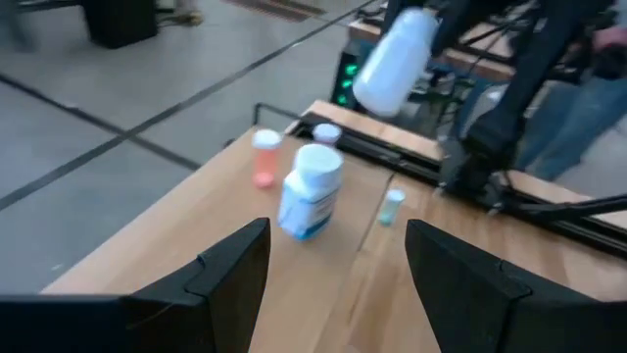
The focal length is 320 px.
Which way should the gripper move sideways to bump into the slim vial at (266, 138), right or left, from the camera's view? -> left
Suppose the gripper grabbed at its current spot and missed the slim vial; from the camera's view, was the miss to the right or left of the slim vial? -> right
